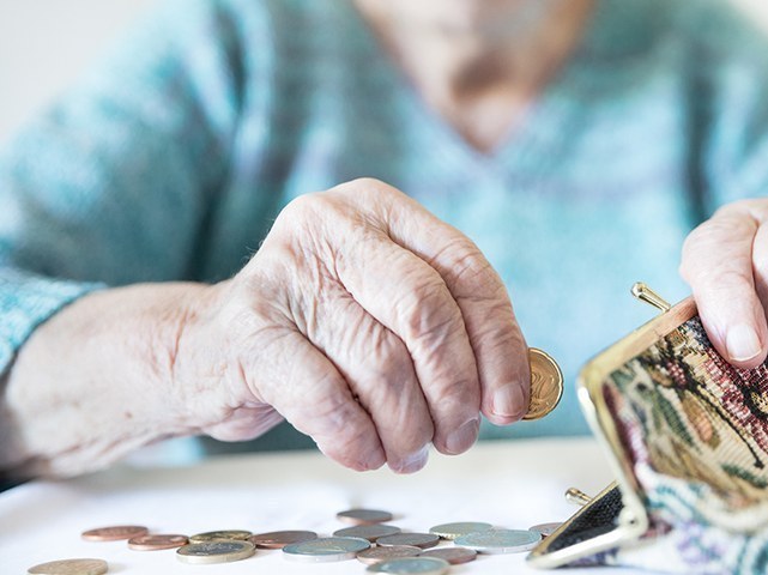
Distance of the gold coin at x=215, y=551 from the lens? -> ~42.5 cm
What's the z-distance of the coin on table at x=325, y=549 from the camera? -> ~42.4 cm
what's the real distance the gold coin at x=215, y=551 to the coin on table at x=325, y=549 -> ~3.2 cm
